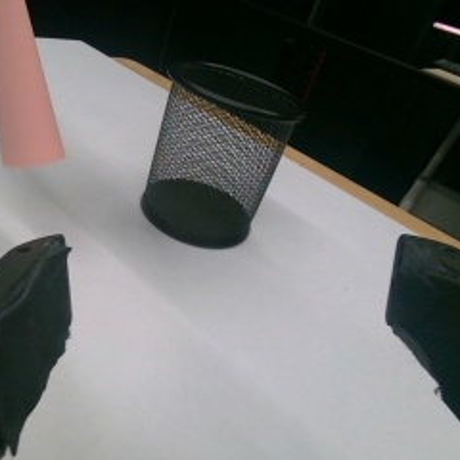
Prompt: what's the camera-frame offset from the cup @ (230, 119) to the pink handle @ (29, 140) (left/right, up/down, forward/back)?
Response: Left: 10.0 cm, down: 1.8 cm, back: 2.9 cm.

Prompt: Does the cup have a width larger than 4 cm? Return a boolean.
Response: True

